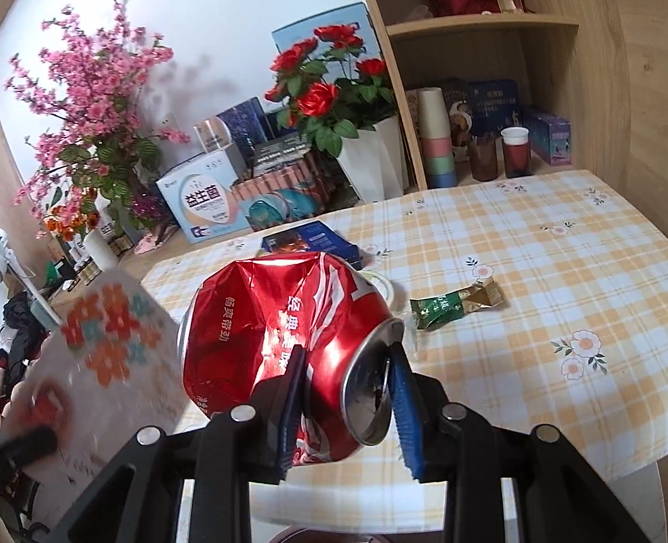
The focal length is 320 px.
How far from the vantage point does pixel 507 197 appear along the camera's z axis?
1.744 feet

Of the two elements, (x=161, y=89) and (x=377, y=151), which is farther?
(x=161, y=89)

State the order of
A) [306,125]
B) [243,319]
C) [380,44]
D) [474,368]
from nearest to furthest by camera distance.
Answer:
[243,319] → [474,368] → [380,44] → [306,125]

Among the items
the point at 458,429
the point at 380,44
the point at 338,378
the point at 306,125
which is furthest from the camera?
the point at 306,125

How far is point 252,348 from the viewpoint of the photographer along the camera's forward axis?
14.2 centimetres

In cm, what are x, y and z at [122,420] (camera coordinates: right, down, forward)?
(-14.0, 9.6, 15.6)

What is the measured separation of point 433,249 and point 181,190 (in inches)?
28.50

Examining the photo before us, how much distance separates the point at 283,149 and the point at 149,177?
0.672 metres

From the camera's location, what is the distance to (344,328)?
0.343 ft

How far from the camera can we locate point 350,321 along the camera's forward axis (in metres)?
0.106

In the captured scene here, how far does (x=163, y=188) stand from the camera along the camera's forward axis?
0.831 metres

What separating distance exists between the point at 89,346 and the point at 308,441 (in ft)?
0.519

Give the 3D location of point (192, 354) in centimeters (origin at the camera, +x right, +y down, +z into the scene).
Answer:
(-6.5, 3.8, 13.1)

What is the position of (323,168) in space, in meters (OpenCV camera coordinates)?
(-0.029, -0.264, 0.783)

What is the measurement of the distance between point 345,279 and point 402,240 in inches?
16.55

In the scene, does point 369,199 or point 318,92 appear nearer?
point 318,92

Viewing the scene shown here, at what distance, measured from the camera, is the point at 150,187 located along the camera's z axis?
1058 millimetres

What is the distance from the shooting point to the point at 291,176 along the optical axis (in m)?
0.677

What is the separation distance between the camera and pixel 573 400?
221 millimetres

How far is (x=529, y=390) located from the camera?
25.1 centimetres

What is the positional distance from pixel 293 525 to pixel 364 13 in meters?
1.020

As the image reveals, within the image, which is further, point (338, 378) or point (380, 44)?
point (380, 44)

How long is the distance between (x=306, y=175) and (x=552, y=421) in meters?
0.652
